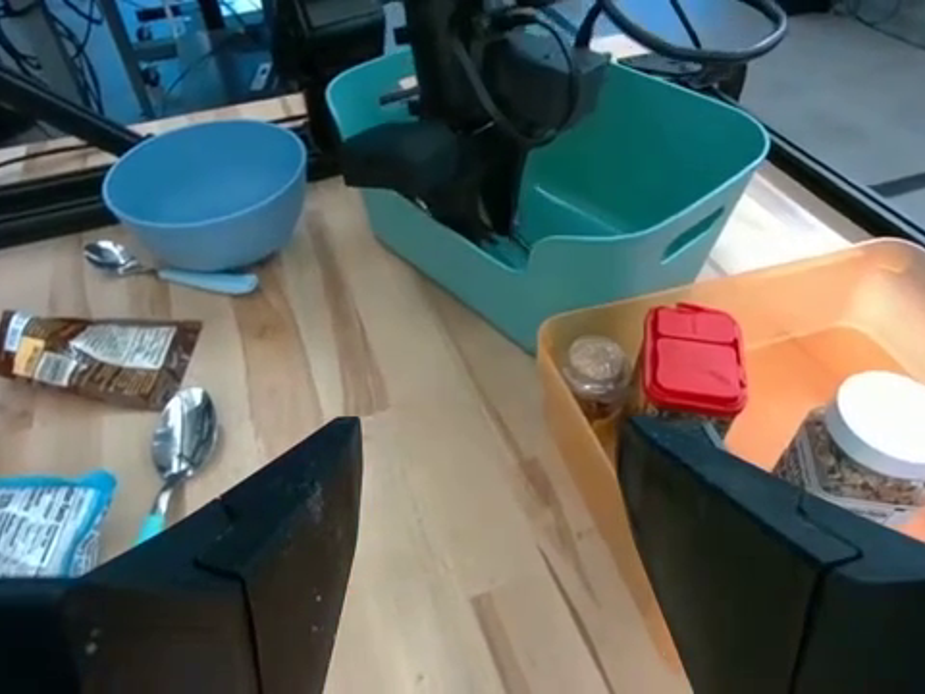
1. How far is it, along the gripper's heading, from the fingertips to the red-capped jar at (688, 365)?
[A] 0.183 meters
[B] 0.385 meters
A
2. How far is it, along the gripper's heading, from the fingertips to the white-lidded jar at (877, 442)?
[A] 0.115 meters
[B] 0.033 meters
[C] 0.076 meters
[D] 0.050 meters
A
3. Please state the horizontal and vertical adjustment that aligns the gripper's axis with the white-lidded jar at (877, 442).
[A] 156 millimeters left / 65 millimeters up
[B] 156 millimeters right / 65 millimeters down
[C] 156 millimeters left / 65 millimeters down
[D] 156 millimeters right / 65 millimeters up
B
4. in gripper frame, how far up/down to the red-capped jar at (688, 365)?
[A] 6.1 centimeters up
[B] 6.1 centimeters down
B
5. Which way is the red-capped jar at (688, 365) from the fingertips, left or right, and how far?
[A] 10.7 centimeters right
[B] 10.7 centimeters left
A
